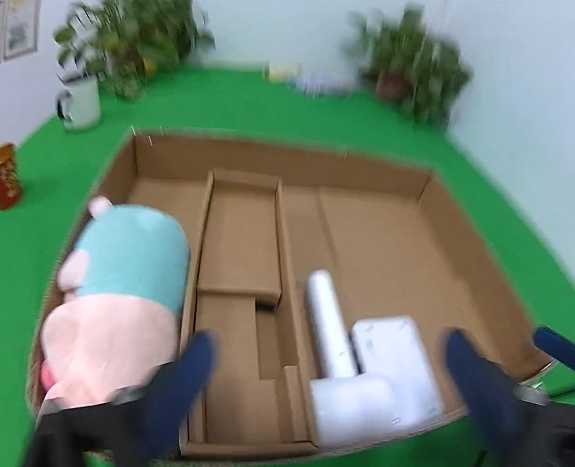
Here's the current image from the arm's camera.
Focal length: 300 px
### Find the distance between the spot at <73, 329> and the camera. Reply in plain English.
I'd say 15.4 centimetres.

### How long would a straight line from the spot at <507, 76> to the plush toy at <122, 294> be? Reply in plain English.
Close to 111.1 centimetres.

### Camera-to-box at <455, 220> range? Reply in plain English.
Maybe 41.8 centimetres.

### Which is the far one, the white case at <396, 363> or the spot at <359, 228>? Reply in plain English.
The spot at <359, 228> is further away.

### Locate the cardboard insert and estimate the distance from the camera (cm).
<240, 235>, 32.0 centimetres

